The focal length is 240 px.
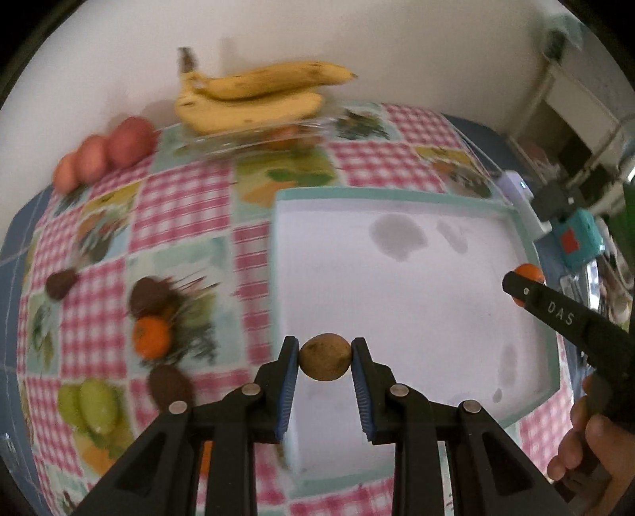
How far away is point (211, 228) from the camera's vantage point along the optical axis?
8.37 inches

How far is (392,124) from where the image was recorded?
1.041 feet

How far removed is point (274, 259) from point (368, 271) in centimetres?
8.2

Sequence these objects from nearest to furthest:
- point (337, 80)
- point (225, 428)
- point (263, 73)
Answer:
point (225, 428) → point (263, 73) → point (337, 80)

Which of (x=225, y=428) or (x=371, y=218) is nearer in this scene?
(x=225, y=428)

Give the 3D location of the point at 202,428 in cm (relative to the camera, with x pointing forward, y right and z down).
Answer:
(6.3, -4.0, 5.0)

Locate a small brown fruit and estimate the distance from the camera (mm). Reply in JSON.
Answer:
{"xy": [326, 362], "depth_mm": 109}

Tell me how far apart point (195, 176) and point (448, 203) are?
0.973ft

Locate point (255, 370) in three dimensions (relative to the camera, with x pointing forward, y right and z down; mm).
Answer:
(175, -51, 71)

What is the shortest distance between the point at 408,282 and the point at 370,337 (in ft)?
0.208

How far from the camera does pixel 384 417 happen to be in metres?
0.071

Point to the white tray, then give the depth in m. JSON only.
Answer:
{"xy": [397, 294], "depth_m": 0.206}

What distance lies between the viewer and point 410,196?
234 mm

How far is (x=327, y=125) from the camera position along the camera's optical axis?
22.0 centimetres

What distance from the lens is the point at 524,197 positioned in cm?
26.0

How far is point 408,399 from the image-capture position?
75 millimetres

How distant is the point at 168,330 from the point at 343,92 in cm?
42.0

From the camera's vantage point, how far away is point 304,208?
0.225m

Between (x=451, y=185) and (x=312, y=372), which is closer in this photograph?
(x=312, y=372)

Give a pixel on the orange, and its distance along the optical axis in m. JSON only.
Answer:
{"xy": [530, 273], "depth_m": 0.133}
